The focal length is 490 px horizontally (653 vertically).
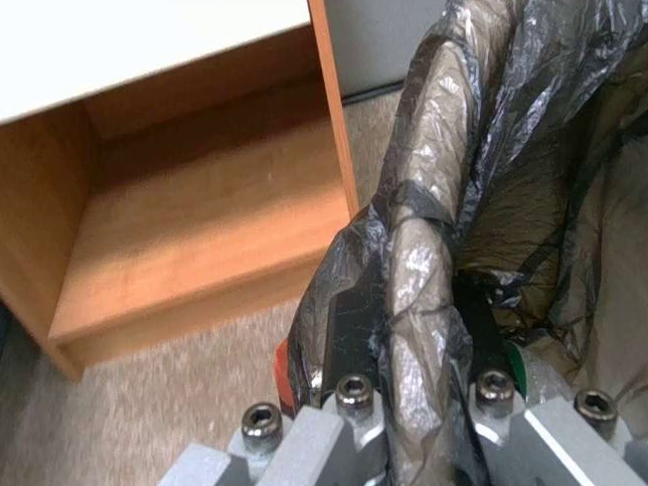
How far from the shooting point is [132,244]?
2.198ft

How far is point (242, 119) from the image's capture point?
0.770 metres

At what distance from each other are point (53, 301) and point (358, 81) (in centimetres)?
52.8

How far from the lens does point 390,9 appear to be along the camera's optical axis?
788 millimetres

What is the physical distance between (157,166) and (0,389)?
0.295 meters

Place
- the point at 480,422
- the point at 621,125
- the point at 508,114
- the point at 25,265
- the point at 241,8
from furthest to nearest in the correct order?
the point at 25,265, the point at 241,8, the point at 621,125, the point at 508,114, the point at 480,422

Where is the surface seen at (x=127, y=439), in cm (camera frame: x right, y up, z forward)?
(-22.3, -16.9, 57.9)

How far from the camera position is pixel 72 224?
2.262 ft

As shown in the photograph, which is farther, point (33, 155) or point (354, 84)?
point (354, 84)

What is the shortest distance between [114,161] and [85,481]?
36.9 centimetres

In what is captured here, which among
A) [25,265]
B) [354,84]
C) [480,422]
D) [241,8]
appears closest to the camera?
[480,422]

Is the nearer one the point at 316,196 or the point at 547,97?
the point at 547,97

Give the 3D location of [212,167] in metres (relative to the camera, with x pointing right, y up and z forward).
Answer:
(-0.160, 0.082, 0.721)

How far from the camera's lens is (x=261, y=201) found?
66.1 centimetres

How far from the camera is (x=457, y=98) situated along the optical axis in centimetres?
11.9

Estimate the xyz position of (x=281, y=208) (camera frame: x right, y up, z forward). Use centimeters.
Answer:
(-5.4, 3.4, 64.5)

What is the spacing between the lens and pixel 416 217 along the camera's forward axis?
4.47 inches

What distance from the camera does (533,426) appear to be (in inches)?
3.20

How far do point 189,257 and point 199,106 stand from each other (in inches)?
9.99

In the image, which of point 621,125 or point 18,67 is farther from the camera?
point 18,67

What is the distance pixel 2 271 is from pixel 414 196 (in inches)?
22.29

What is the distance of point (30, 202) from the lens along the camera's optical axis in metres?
0.618

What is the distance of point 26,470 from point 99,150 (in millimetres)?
372
